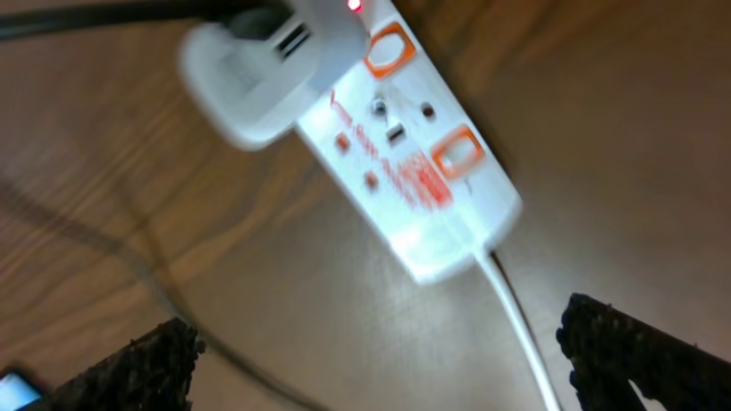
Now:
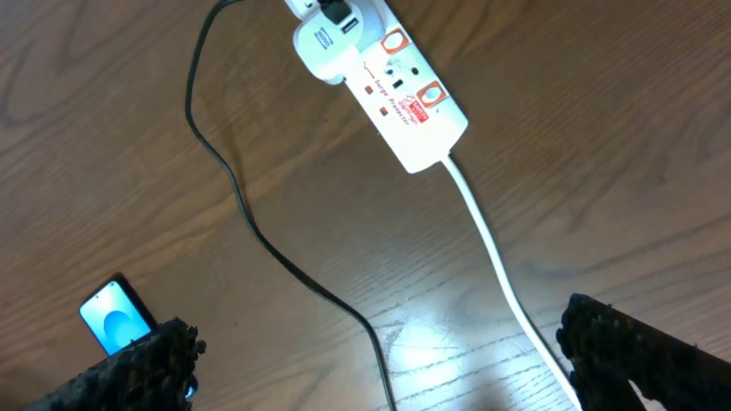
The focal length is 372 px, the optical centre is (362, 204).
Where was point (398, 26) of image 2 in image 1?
[394, 20]
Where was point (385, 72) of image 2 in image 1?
[372, 111]
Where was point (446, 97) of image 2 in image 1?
[484, 158]
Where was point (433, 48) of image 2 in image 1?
[459, 52]
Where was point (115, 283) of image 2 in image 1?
[15, 376]
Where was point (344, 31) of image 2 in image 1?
[283, 53]
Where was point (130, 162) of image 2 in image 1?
out of view
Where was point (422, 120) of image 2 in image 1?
[439, 199]
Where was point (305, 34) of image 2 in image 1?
[202, 60]
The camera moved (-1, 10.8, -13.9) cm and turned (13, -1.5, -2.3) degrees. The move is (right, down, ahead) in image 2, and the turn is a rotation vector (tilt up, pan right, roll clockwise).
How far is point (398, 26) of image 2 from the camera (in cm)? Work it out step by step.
In image 1: (394, 20)
Lens distortion: small
Corrected for the turn = (394, 20) rotated by (-13, 1.5, 2.3) degrees = (406, 117)
Disparity in y = 117 − 26 = 91 px
Pixels from centre = 117 − 204 = -87 px
Depth = (focal length × move down − pixels from centre × move ahead) / disparity = (372 × 10.8 − (-87) × (-13.9)) / 91 = (4017.6 − 1209.3) / 91 = 2808.3 / 91 = 30.9 cm
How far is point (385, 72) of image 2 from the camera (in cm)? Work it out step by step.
In image 1: (372, 111)
Lens distortion: small
Corrected for the turn = (372, 111) rotated by (-13, 1.5, 2.3) degrees = (383, 198)
Disparity in y = 198 − 72 = 126 px
Pixels from centre = 198 − 204 = -6 px
Depth = (focal length × move down − pixels from centre × move ahead) / disparity = (372 × 10.8 − (-6) × (-13.9)) / 126 = (4017.6 − 83.4) / 126 = 3934.2 / 126 = 31.2 cm
